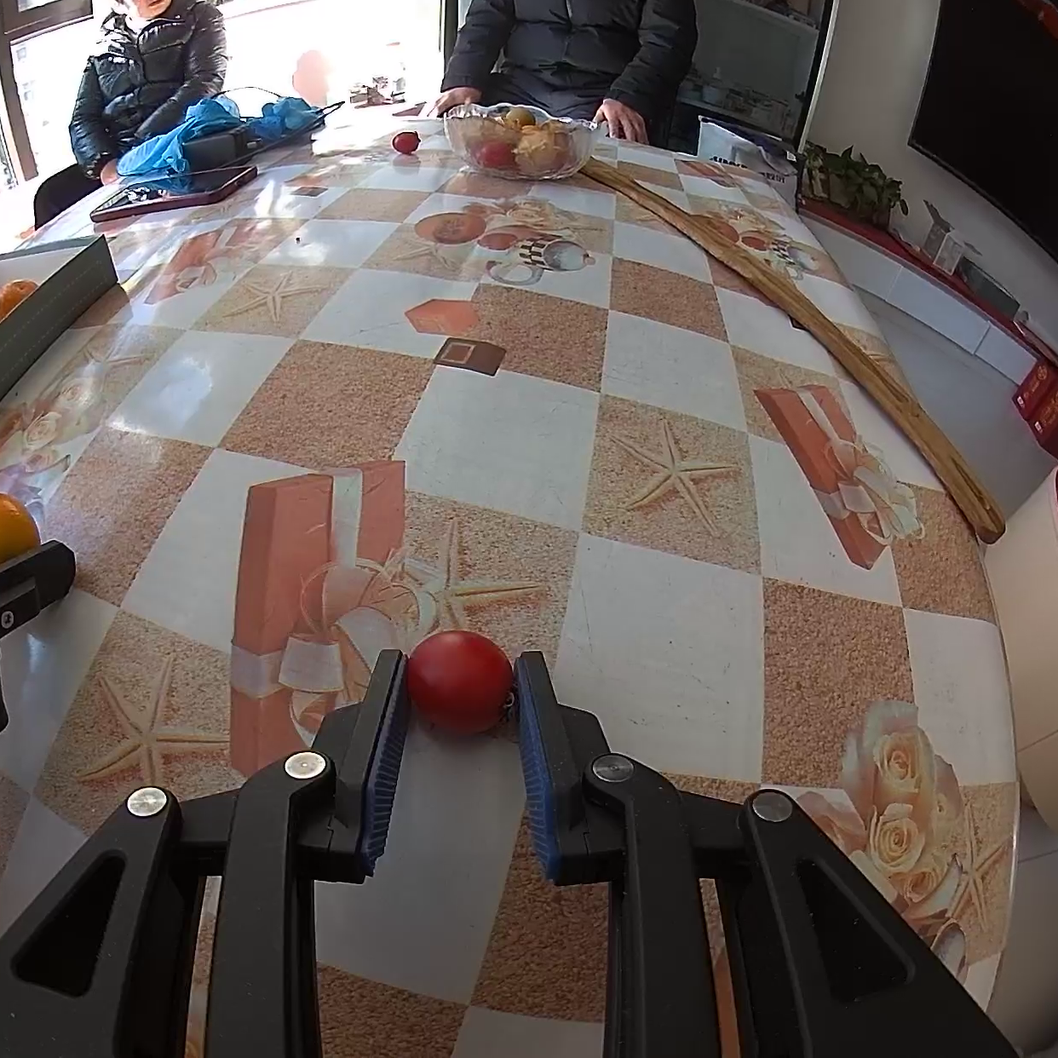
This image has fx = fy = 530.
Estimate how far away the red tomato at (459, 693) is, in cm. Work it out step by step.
True size ≈ 2.4 cm
Opposite edges: (459, 629), (459, 736)
Size in pixels = 736 − 629 = 107 px
Distance from the camera = focal length × true size / size in pixels = 530 × 2.4 / 107 = 11.9 cm
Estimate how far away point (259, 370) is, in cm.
19.3
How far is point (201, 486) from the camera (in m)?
0.159
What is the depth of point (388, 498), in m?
0.159
